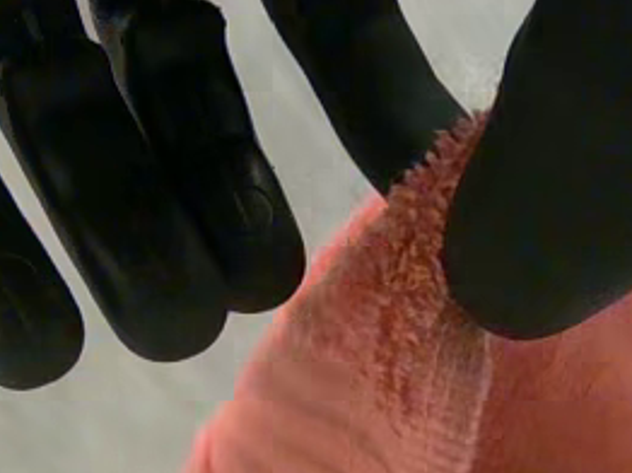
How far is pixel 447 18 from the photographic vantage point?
806 mm

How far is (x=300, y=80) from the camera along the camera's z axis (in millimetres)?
747

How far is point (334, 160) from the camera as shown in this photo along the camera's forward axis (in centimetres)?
75.2

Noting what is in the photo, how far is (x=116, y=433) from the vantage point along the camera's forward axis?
0.660 m

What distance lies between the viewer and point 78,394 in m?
0.653

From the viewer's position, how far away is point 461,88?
804mm

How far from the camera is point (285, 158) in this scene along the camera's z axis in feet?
2.415
